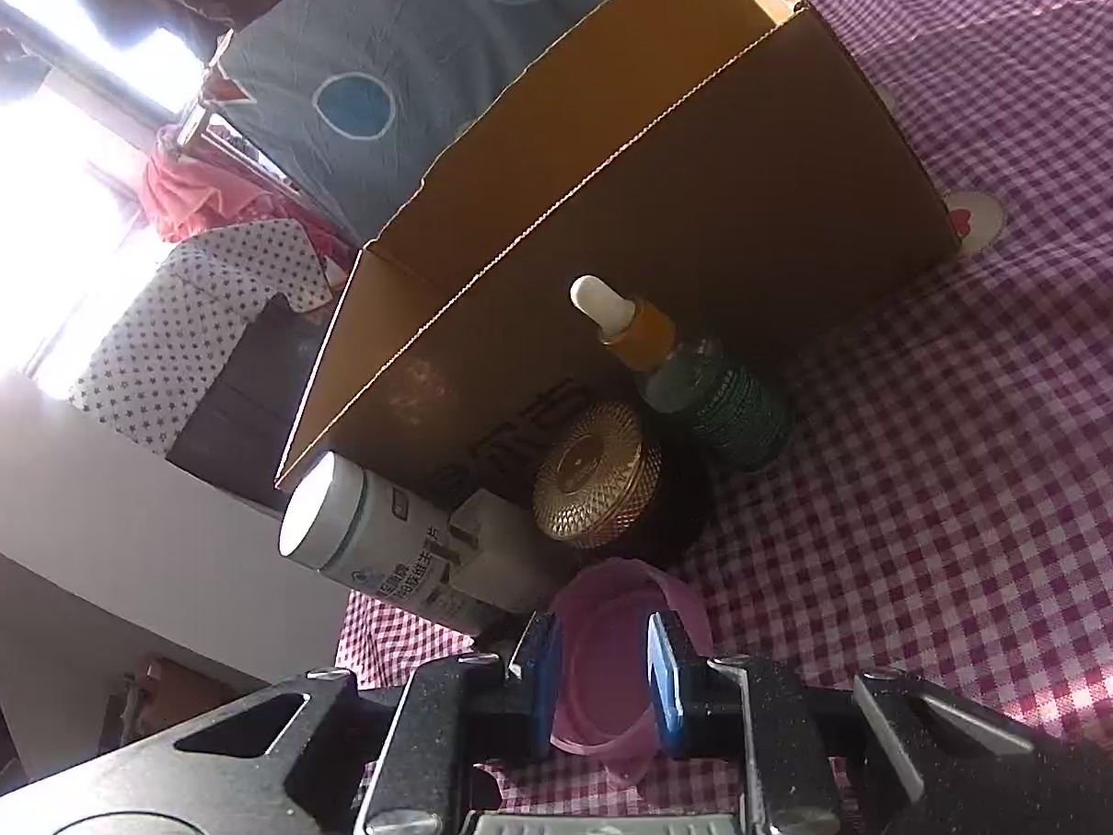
<question>If the image is rotated 180 degrees, which side of the gold round jar does the white pill bottle at (x=363, y=527) end up on: right or left?
a: left
b: right</question>
<answer>b</answer>
<question>After turning the image a quarter turn clockwise, would the white pill bottle at (x=363, y=527) sit below or above the dropper bottle at (x=703, y=379)?
a: below
b: above</question>
<answer>b</answer>
<question>If you cropped rows off the top of the photo one at a time, which of the gold round jar or the pink lid would disappear first?
a: the pink lid
b: the gold round jar</question>
<answer>b</answer>
<question>Which direction should a lid resting on the dropper bottle at (x=703, y=379) be shifted in the image to cover the white charger plug instead, right or left?
a: right
b: left</question>
<answer>b</answer>
